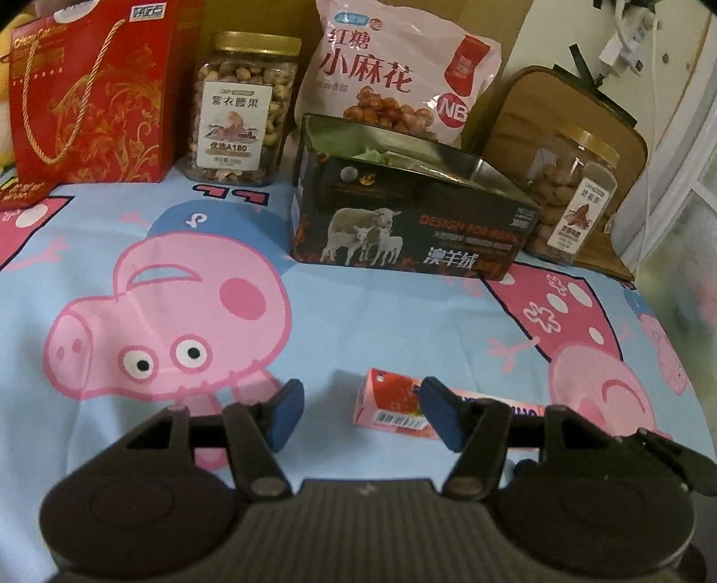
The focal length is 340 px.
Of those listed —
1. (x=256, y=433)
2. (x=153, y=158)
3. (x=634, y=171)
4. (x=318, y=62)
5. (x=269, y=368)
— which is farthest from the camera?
(x=634, y=171)

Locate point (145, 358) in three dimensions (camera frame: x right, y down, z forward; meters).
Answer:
(-0.117, 0.026, 0.147)

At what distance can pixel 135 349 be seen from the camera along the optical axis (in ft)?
0.485

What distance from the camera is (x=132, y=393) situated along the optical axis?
0.431 feet

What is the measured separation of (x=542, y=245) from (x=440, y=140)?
0.171 m

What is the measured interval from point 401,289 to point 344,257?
0.049 metres

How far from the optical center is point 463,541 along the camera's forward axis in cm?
4.4

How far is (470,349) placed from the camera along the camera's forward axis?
225 millimetres

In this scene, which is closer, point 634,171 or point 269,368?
point 269,368

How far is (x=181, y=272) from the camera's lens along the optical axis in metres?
0.195

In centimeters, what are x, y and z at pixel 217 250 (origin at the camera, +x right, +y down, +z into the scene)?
(-10.8, -4.2, 22.1)

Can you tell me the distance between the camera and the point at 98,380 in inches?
4.98

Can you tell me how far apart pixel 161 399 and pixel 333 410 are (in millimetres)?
89

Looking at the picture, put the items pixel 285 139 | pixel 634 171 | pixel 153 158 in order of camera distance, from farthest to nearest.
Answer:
pixel 634 171
pixel 285 139
pixel 153 158

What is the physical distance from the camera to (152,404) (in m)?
0.133

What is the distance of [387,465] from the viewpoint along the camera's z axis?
0.500 ft

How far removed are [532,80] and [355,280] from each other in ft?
1.271

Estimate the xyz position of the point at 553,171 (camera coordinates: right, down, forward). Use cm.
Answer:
(22.0, -16.2, 32.5)

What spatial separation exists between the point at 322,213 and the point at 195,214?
118mm

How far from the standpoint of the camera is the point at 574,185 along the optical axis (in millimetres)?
304

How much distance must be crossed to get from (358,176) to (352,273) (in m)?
0.074

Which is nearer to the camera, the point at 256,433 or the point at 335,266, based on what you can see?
the point at 256,433

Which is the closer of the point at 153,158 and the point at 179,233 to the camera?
the point at 179,233
